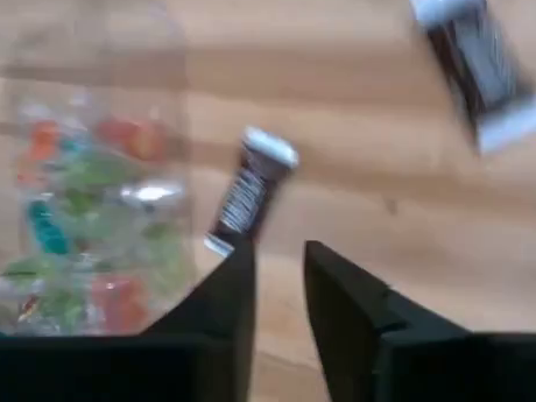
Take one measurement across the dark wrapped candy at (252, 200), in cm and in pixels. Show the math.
Actual size: about 6.2 cm
Edge pixels: (240, 235), (275, 136)
Apparent size = sqrt((275 - 240)^2 + (235 - 136)^2) = 105 px
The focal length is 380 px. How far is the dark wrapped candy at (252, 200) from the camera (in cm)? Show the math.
Distance = focal length * actual size / apparent size = 380 * 6.2 / 105 = 22.4 cm
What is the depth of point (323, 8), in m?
0.208
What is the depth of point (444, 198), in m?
0.190
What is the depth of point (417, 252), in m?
0.195
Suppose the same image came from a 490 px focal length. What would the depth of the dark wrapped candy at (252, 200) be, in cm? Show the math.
Distance = focal length * actual size / apparent size = 490 * 6.2 / 105 = 28.9 cm
